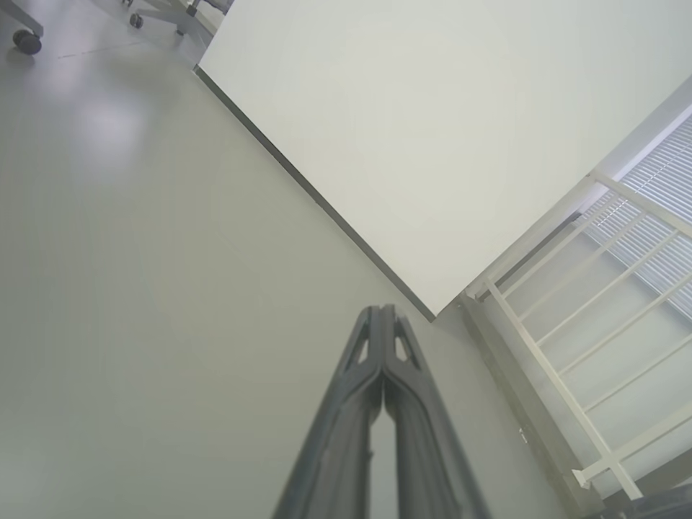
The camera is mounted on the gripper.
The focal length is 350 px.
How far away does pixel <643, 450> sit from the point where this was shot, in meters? 0.944 meters.
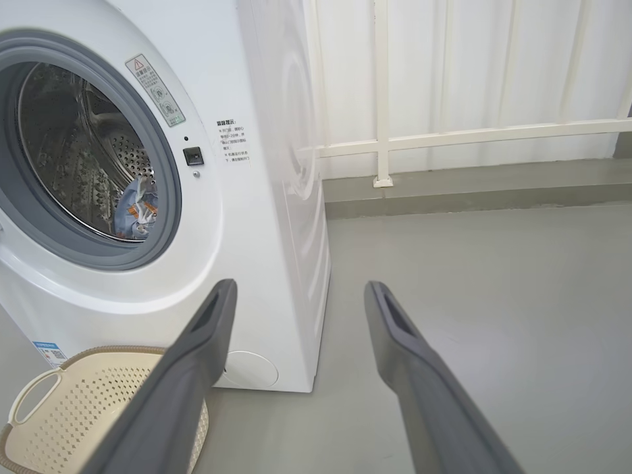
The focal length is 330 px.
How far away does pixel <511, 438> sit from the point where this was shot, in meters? 0.476 meters.
